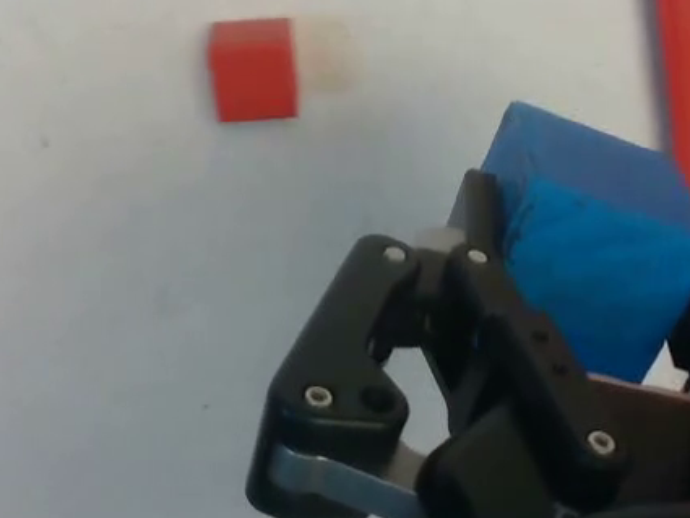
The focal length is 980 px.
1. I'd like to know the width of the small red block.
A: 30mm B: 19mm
A
